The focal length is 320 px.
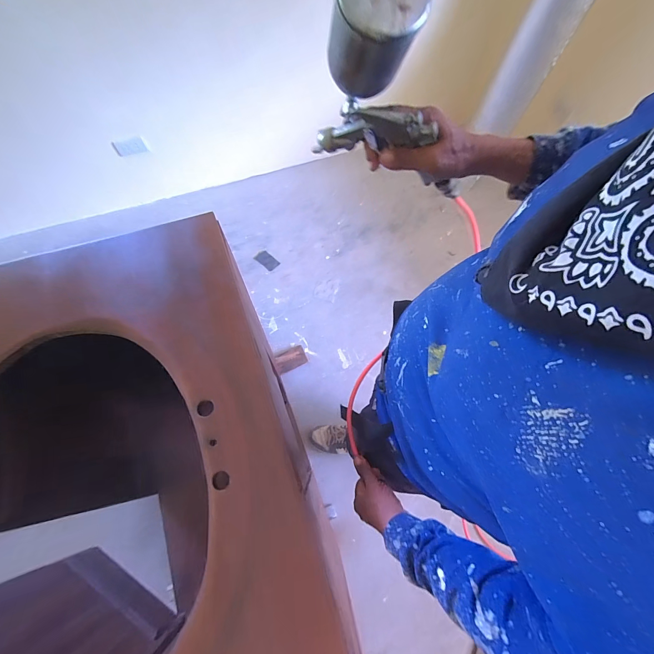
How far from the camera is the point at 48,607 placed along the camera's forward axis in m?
0.770

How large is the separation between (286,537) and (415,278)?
1530 millimetres

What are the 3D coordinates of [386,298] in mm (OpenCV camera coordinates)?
(319, -153, 1688)

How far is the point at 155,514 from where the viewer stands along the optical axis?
1267 mm

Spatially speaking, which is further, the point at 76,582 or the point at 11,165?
the point at 11,165

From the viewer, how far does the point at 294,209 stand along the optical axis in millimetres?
1871

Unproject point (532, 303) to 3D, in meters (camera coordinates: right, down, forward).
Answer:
(0.095, -0.011, 0.147)

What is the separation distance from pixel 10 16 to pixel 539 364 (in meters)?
1.724

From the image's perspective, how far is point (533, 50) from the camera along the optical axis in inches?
56.04

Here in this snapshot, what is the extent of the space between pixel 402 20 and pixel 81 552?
5.099ft

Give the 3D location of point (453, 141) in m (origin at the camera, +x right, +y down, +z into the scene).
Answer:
(0.142, -0.208, 0.354)

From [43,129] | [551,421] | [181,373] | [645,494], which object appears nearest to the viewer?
[645,494]

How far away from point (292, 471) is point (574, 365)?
410mm

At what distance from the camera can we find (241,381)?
509mm

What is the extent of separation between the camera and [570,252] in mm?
140

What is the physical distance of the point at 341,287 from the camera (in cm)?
165.9

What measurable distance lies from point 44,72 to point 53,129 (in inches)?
10.75

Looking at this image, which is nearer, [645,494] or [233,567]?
[645,494]

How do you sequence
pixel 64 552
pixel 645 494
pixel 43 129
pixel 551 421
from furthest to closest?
pixel 43 129 > pixel 64 552 > pixel 551 421 > pixel 645 494

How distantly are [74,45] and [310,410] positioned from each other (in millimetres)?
1611

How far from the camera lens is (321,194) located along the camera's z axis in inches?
75.00

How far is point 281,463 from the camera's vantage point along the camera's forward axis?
46.6 cm

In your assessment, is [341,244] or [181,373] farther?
[341,244]
